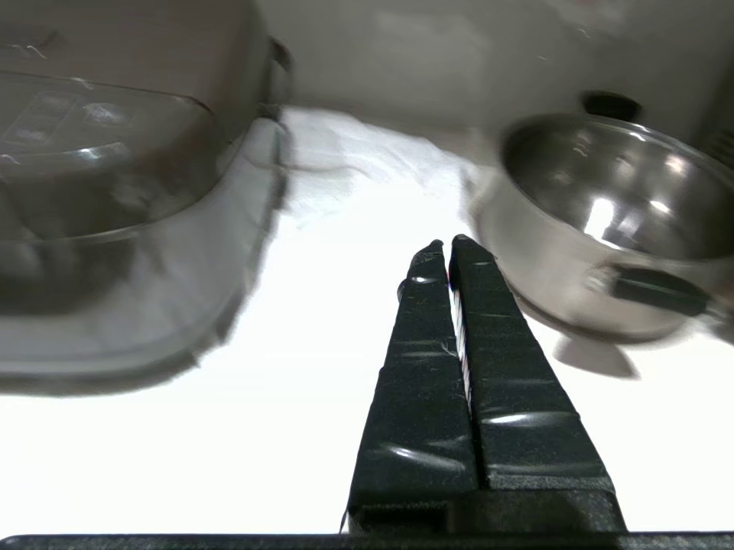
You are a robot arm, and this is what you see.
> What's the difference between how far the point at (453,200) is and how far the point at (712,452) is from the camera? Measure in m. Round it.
about 0.18 m
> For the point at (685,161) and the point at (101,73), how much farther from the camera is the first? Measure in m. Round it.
about 0.21 m
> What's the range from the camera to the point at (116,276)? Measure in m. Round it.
about 0.28 m
